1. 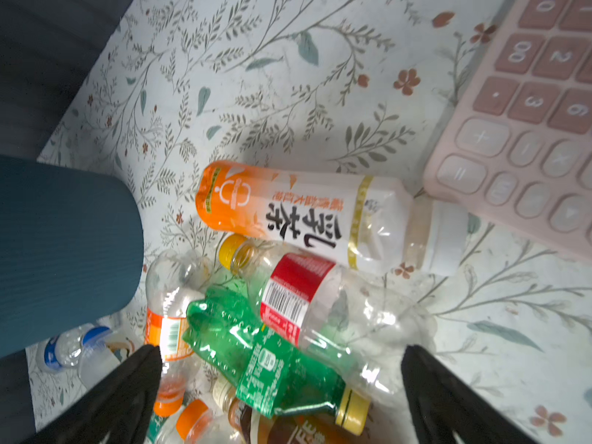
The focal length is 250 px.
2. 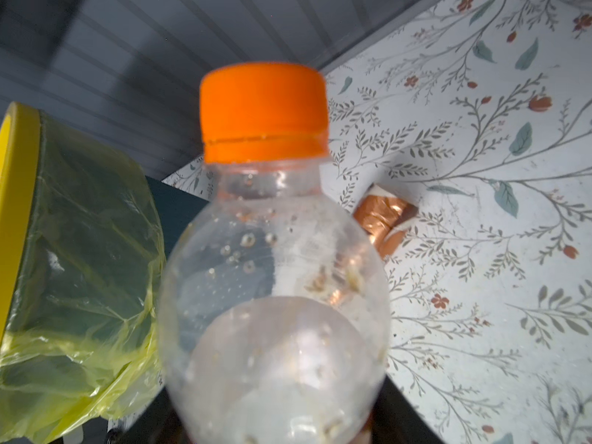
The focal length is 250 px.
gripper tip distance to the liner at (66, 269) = 0.155 meters.
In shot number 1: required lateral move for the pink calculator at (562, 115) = Right.
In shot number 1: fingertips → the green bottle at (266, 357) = 0.115 meters.
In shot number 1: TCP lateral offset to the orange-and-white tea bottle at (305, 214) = Right: 0.017 meters.
